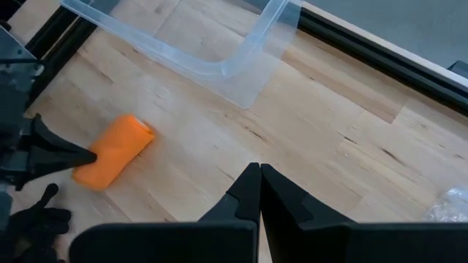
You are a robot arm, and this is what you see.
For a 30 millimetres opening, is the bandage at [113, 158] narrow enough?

No.

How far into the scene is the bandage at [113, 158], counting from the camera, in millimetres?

Approximately 318 millimetres.

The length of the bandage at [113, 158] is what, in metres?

Approximately 0.114 metres.

